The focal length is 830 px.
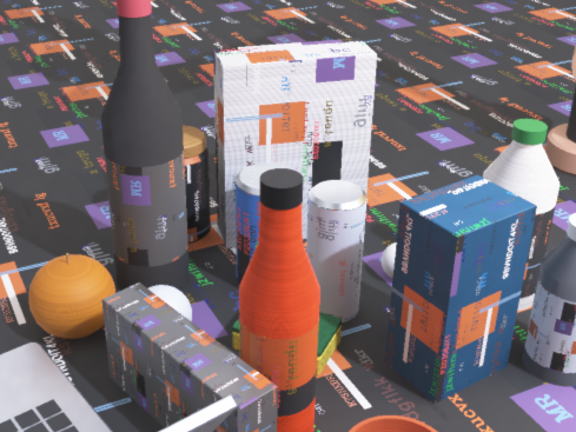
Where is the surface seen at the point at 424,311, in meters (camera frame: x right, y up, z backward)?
(0.112, -0.078, -0.694)

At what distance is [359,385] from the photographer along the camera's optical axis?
737 millimetres

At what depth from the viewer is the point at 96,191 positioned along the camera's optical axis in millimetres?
1031

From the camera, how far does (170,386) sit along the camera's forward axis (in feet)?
2.133

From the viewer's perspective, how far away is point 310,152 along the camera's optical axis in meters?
0.889

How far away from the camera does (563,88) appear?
135.4 cm

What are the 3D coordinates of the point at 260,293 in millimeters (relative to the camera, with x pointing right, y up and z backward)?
(-19, -55, -596)

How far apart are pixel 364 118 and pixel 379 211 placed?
0.508 ft

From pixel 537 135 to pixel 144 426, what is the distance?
1.406 ft

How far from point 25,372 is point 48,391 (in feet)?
0.115

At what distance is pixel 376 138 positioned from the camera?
1.181 meters

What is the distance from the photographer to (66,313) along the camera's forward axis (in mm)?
739

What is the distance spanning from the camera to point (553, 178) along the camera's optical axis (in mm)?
783

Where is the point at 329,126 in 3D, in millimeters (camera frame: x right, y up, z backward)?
(43, 94, -879)

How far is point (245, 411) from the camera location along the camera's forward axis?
0.590 m
